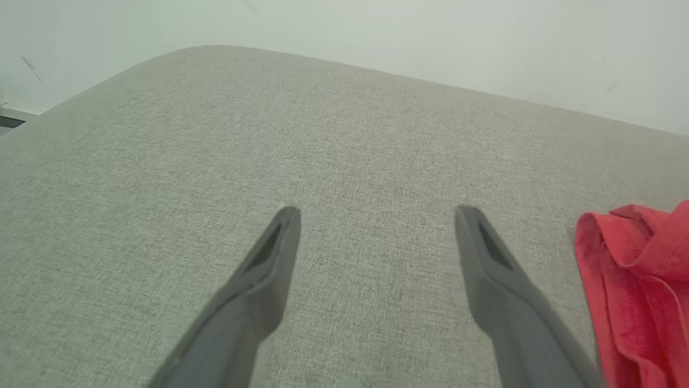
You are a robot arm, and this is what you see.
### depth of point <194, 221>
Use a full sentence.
In camera coordinates, point <194, 221> has a depth of 226 millimeters.

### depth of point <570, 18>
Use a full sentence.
In camera coordinates, point <570, 18> has a depth of 530 millimeters.

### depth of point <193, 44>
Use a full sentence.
In camera coordinates, point <193, 44> has a depth of 681 millimeters.

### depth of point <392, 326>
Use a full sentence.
In camera coordinates, point <392, 326> has a depth of 182 millimeters.

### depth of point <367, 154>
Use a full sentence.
In camera coordinates, point <367, 154> has a depth of 285 millimeters.

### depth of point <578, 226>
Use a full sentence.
In camera coordinates, point <578, 226> has a depth of 227 millimeters.

